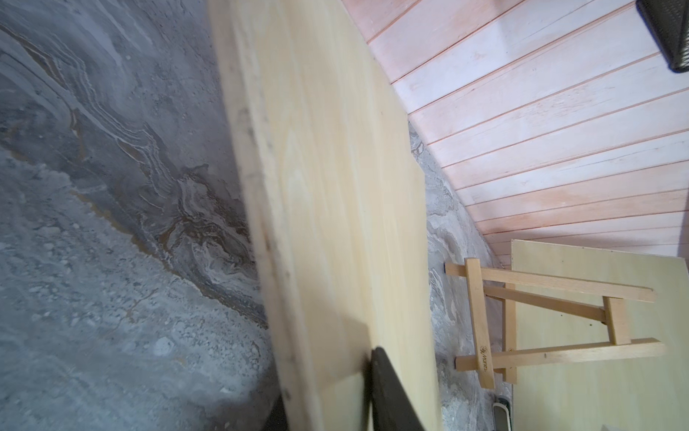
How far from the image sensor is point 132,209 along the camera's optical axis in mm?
151

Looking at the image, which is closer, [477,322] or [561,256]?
[477,322]

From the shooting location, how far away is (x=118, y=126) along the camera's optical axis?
0.151 m

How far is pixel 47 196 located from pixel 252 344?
14.7 cm

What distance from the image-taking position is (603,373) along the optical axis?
0.456 meters

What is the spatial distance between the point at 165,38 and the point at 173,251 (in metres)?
0.140

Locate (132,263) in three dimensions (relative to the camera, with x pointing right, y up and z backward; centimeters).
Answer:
(-12.7, -2.7, -14.7)

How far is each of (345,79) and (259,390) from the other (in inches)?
8.25

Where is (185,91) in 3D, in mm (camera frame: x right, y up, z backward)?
(-115, 84, -180)

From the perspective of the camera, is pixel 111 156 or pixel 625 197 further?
pixel 625 197

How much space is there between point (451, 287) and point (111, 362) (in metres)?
0.452

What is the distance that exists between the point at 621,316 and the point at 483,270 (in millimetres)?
173

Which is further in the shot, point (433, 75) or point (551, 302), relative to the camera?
point (551, 302)

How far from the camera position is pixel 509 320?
515mm

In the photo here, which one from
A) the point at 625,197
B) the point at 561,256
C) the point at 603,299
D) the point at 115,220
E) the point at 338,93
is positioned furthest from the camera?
the point at 561,256

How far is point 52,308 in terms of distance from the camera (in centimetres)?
12.3

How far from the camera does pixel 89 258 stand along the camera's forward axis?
0.135 meters

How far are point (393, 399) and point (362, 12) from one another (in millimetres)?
407

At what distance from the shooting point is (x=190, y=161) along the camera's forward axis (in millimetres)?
177

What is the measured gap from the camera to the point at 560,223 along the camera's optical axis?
1.919 feet

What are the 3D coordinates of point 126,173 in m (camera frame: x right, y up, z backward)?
(-0.133, 0.024, -0.151)

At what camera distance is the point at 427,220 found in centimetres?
42.0

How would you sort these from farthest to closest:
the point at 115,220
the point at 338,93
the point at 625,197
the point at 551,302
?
the point at 625,197, the point at 551,302, the point at 115,220, the point at 338,93
